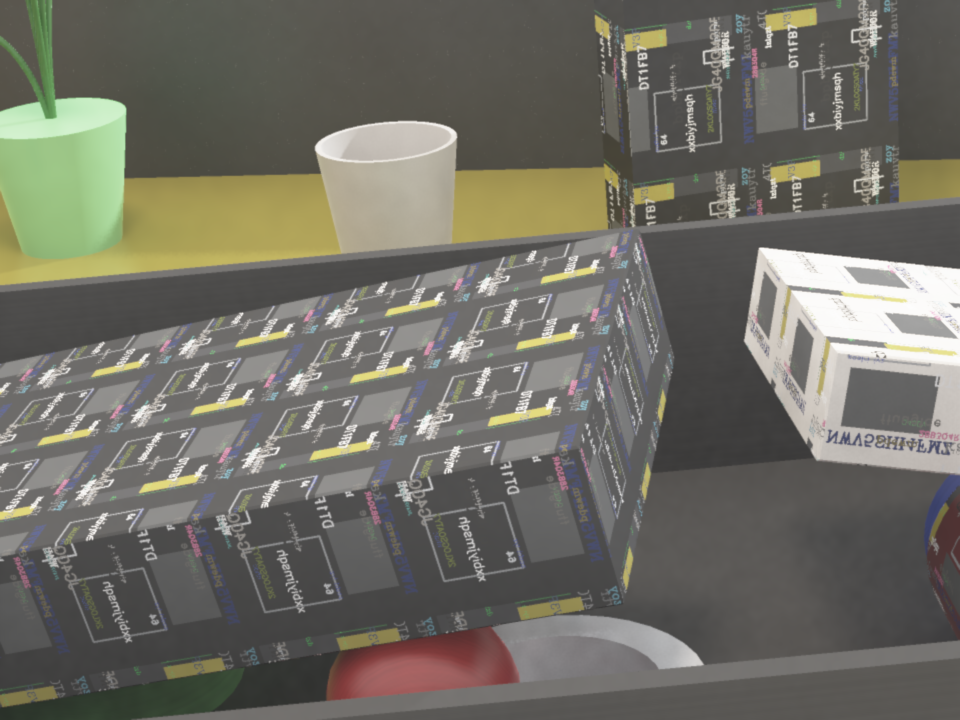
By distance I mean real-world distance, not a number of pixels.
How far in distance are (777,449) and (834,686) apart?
0.408 meters

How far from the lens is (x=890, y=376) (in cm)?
76.0

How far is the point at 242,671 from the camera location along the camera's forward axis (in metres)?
0.873

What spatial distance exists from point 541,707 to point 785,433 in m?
0.425

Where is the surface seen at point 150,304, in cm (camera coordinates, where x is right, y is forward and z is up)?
(-14.6, 97.5, 2.5)

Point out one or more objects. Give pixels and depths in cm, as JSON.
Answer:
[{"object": "cup", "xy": [390, 187], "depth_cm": 121.8}]

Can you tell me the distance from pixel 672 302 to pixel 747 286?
0.112ft

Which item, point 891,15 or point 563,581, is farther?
point 891,15

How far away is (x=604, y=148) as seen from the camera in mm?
1308

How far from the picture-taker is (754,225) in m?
0.975

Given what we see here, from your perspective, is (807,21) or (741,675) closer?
(741,675)

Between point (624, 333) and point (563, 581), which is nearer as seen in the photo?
point (563, 581)

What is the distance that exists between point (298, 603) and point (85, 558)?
0.071 metres

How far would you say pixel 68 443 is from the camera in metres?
0.800

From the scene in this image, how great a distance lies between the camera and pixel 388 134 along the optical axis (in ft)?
4.212

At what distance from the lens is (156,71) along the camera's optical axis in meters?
1.514

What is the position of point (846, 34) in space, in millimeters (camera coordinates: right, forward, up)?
(210, 1263, 187)

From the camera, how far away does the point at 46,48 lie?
1373 millimetres
